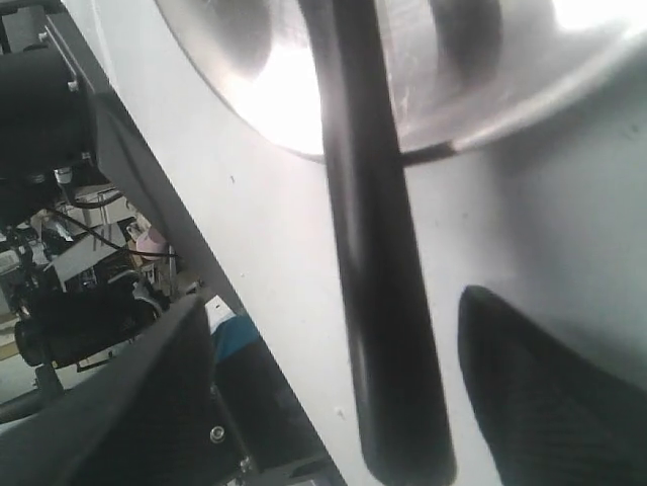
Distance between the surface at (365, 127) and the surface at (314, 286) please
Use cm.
The distance is about 12.0 centimetres.
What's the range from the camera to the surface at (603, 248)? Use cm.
10.0 centimetres or so.
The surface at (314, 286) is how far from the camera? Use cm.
About 20.7 centimetres from the camera.
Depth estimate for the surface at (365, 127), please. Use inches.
3.8 inches or so.
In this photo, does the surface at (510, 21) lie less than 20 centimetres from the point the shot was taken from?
yes
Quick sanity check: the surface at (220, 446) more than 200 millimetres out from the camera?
yes
